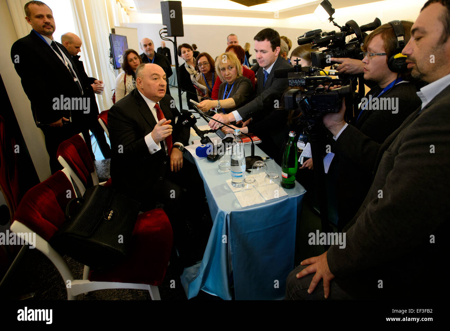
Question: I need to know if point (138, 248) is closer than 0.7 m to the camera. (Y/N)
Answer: N

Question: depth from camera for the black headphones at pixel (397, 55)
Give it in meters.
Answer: About 1.055 m.

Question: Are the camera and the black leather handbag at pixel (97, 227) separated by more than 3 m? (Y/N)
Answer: N

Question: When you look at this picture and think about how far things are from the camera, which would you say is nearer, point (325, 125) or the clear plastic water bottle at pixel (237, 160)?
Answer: Point (325, 125) is the nearer one.

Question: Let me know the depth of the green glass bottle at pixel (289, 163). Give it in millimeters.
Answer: Maybe 1232 mm.

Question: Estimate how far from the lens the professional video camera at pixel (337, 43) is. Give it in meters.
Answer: Roughly 1.434 m from the viewpoint.

